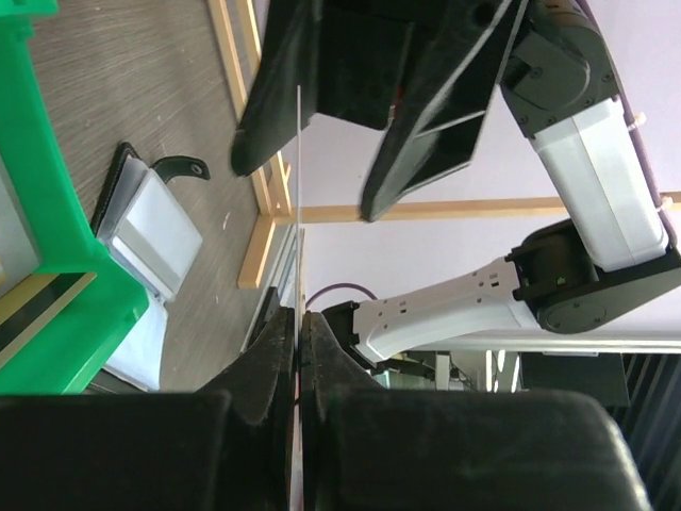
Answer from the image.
### How much distance separates the camera from the surface at (364,240)? Give it in centimeters.
86.8 cm

### what depth is the surface at (129,212) at
Give it in centimeters.
28.0 cm

### Kindly provide the distance between the surface at (129,212) and the surface at (610,126). Give it in centimeters.
31.4 cm

### Which is the far one, the surface at (610,126) or the surface at (77,79)?
The surface at (610,126)

### How far away does the surface at (159,398) sit from the point where this was shot? Give it in centimeters.
3.3 cm

### Relative to the camera, is the surface at (72,108) farther off than the surface at (529,266)?
No

